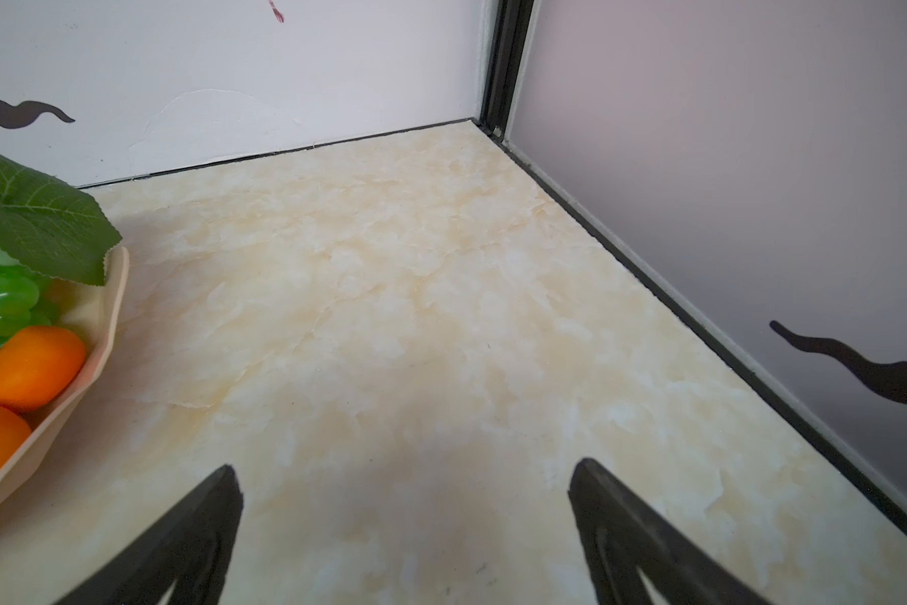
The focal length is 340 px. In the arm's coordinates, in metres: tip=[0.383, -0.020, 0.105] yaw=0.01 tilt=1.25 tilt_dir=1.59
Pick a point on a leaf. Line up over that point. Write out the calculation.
Leaf: pixel (37, 218)
Spot straight below the gripper: (413, 557)
Error right in the image ≈ -0.185 m
Error up in the image ≈ 0.109 m
Image right, in the arm's axes = (cos(yaw), sin(yaw)) = (cos(0.01), sin(0.01)) = (1.000, 0.010)
Image up, in the arm's axes = (-sin(yaw), cos(yaw)) = (-0.010, 1.000)
Move = error right · image right + error up · image up = -0.185 · (1.000, 0.010) + 0.109 · (-0.010, 1.000) = (-0.186, 0.107) m
New position = tip + move = (0.383, -0.020) + (-0.186, 0.107) = (0.197, 0.087) m
Distance to move = √((-0.186)² + 0.107²) = 0.215 m
Lined up before the move (within 0.02 m)? 0.215 ≥ 0.02, so no
